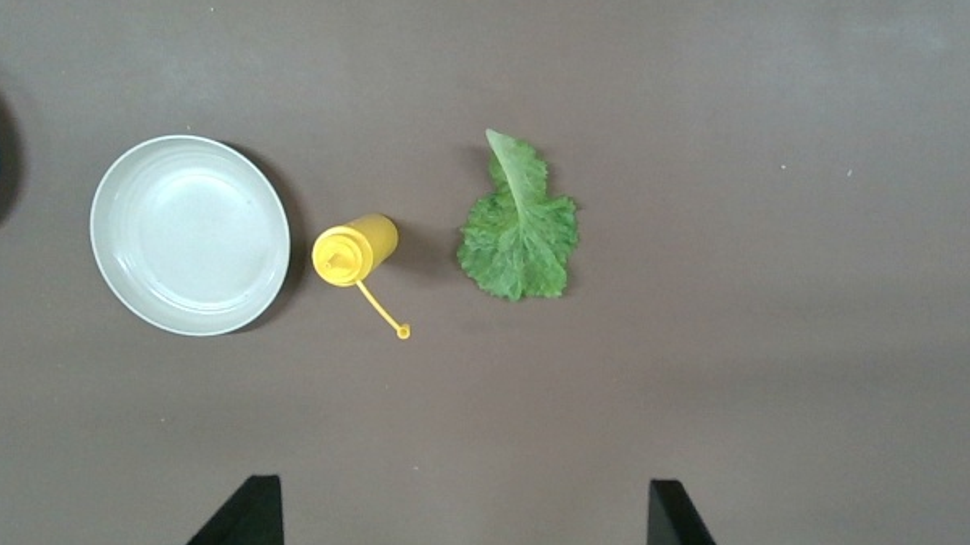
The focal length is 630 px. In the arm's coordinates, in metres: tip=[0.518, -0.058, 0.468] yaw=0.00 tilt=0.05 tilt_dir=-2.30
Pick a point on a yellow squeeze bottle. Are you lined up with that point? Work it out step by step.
Yellow squeeze bottle: at (354, 252)
Where the gripper would land: (512, 256)
Error right in the image: about -0.118 m
Error up in the image: about 0.023 m
Image right, in the arm's axes = (cos(yaw), sin(yaw)) = (cos(0.00), sin(0.00)) = (1.000, 0.000)
Image up, in the arm's axes = (-sin(yaw), cos(yaw)) = (0.000, 1.000)
Move = error right * image right + error up * image up = -0.118 * (1.000, 0.000) + 0.023 * (0.000, 1.000) = (-0.118, 0.023) m
New position = tip + move = (0.518, -0.058) + (-0.118, 0.023) = (0.400, -0.035) m
Length of the move = sqrt((-0.118)^2 + 0.023^2) = 0.120 m
Lined up (within 0.02 m)? 0.120 >= 0.02, so no
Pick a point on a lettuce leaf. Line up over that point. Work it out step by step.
Lettuce leaf: at (518, 228)
Where the gripper would land: (512, 256)
Error right in the image: about 0.007 m
Error up in the image: about 0.029 m
Image right, in the arm's axes = (cos(yaw), sin(yaw)) = (cos(0.00), sin(0.00)) = (1.000, 0.000)
Image up, in the arm's axes = (-sin(yaw), cos(yaw)) = (0.000, 1.000)
Move = error right * image right + error up * image up = 0.007 * (1.000, 0.000) + 0.029 * (0.000, 1.000) = (0.007, 0.029) m
New position = tip + move = (0.518, -0.058) + (0.007, 0.029) = (0.525, -0.029) m
Length of the move = sqrt(0.007^2 + 0.029^2) = 0.030 m
Lined up already (within 0.02 m)? 0.030 >= 0.02, so no
